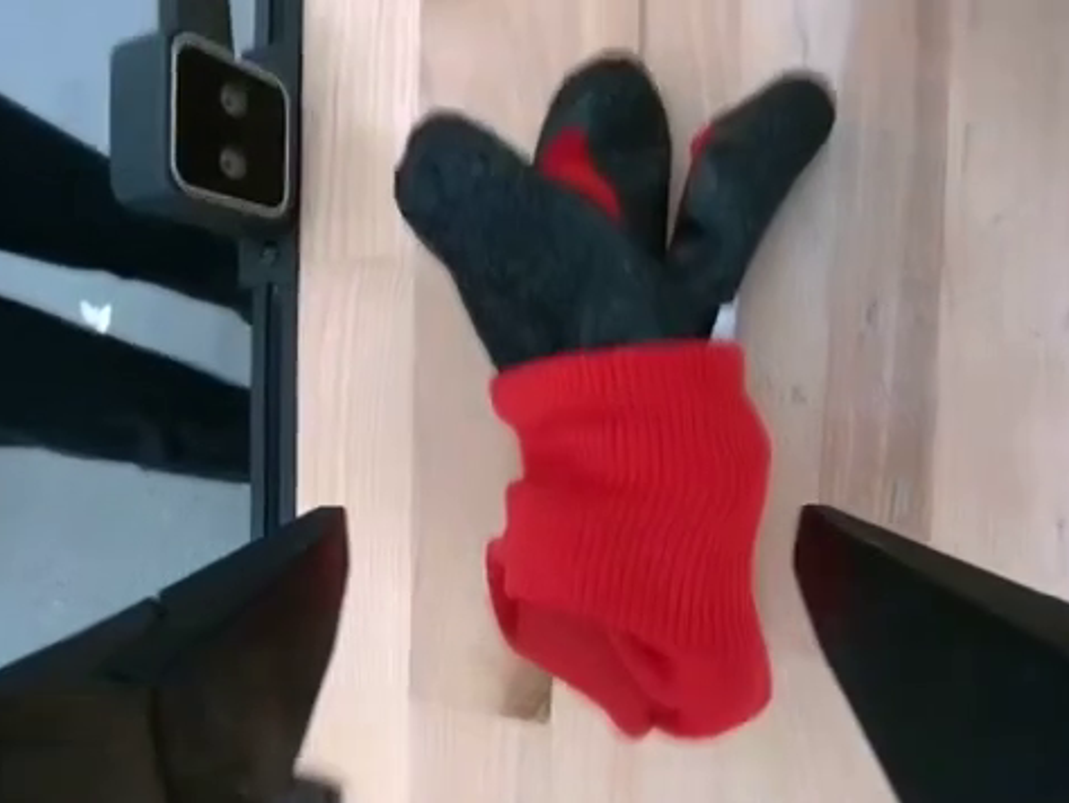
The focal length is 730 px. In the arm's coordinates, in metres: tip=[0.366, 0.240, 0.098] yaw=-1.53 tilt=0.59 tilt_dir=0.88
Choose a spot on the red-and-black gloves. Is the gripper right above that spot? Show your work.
Red-and-black gloves: at (630, 497)
Going straight down, the gripper lands at: (641, 512)
Offset right in the picture ≈ -0.003 m
Offset up in the picture ≈ 0.003 m
Picture right, in the arm's axes = (cos(yaw), sin(yaw)) = (cos(-1.53), sin(-1.53)) = (0.041, -0.999)
Picture up, in the arm's axes = (-sin(yaw), cos(yaw)) = (0.999, 0.041)
Move = offset right × picture right + offset up × picture up = -0.003 × (0.041, -0.999) + 0.003 × (0.999, 0.041) = (0.003, 0.003) m
Goal = tip + move = (0.366, 0.240) + (0.003, 0.003) = (0.369, 0.243) m
Distance to move = √(0.003² + 0.003²) = 0.004 m
Lined up (within 0.02 m)? 0.004 < 0.02, so yes
